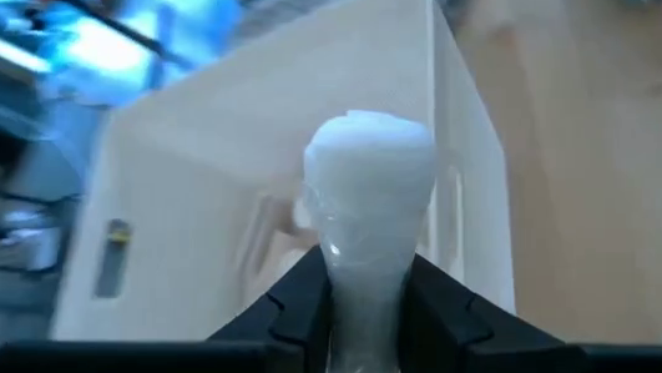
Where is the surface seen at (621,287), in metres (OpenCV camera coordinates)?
(0.224, 0.078, 0.312)

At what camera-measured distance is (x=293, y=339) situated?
6.0cm

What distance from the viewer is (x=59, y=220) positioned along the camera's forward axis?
2.825 metres

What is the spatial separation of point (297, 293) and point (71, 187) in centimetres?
346.7

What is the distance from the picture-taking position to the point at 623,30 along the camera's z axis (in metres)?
0.369

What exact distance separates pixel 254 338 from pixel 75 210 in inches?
126.63

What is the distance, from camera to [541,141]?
383 millimetres

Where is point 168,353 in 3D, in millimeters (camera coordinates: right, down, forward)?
(-15, 15, 36)

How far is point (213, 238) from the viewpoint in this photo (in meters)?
0.483

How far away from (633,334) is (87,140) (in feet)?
11.444

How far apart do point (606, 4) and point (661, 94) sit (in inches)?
4.16

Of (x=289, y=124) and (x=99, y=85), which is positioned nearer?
(x=289, y=124)

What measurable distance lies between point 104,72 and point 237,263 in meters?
3.489

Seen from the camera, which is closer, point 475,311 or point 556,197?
point 475,311

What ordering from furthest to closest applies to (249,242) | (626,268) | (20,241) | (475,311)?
1. (20,241)
2. (249,242)
3. (626,268)
4. (475,311)

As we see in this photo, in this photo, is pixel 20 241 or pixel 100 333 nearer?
pixel 100 333

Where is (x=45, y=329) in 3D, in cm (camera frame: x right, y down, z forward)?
(-188.6, 94.7, 256.1)

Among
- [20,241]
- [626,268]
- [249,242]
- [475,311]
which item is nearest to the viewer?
[475,311]

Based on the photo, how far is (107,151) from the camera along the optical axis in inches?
16.34

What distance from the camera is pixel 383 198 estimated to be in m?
0.082

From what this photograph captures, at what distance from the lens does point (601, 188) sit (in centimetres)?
34.2

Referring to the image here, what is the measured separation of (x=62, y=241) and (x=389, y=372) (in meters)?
3.222

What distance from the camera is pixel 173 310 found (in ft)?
1.412
